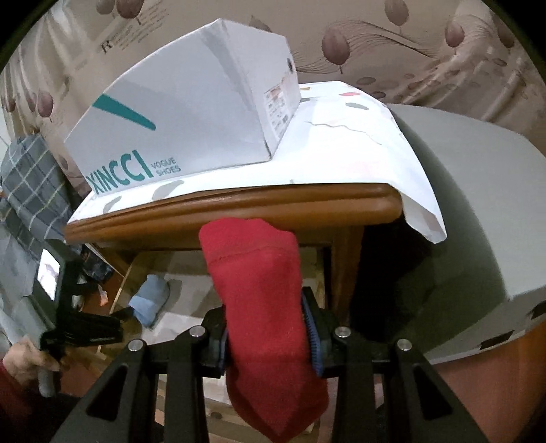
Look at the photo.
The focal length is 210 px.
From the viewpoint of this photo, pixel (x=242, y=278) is 88 mm away.
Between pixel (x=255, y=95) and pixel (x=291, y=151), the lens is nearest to pixel (x=255, y=95).
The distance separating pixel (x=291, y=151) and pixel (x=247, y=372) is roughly 146 mm.
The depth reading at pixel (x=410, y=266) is 256 mm.
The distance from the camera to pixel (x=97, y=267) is 789 mm.
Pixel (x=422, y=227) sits 124 mm from the camera.
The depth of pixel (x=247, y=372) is 71 mm.
